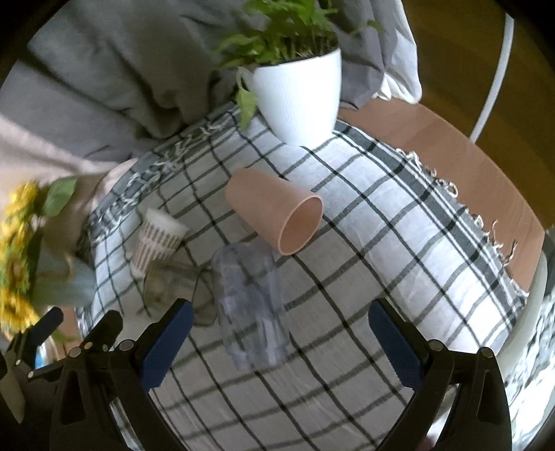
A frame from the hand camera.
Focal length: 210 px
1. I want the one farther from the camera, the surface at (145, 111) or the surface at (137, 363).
It's the surface at (145, 111).
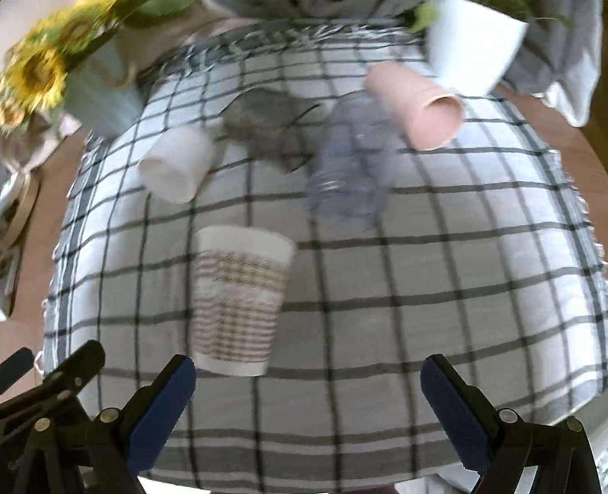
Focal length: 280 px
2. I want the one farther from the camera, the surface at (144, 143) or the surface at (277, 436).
It's the surface at (144, 143).
